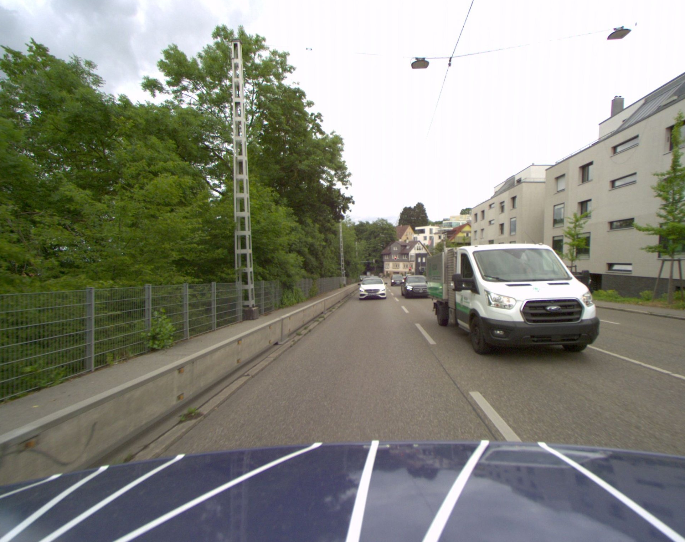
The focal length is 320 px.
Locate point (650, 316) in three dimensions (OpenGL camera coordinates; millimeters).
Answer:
(11548, -1693, -10935)

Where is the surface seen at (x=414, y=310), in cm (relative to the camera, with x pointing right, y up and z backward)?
(326, -178, -1406)

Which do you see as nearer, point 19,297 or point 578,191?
point 19,297

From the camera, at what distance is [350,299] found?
2250 centimetres

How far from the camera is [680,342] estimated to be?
6885mm

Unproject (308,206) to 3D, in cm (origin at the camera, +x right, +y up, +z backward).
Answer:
(-232, 469, -2423)

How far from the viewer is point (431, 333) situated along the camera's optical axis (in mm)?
8774

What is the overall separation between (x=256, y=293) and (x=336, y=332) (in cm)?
405

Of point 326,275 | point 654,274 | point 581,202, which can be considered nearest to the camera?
point 654,274

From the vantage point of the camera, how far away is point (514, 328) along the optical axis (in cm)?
588

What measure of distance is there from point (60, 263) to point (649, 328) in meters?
14.9

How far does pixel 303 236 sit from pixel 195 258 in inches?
353

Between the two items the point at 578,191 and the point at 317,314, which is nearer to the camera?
the point at 317,314

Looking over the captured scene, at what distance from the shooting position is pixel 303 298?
1918cm

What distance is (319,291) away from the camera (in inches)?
919

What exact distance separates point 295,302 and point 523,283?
12225 mm

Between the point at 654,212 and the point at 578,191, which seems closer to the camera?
the point at 654,212

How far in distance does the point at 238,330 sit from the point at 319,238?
10899 mm

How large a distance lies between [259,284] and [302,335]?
4.55 m

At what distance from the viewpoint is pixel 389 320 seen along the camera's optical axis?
11.7 meters

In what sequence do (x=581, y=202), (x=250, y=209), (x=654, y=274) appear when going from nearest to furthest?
(x=250, y=209) < (x=654, y=274) < (x=581, y=202)

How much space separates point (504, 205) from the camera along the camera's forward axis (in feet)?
134

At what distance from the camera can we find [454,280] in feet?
24.7
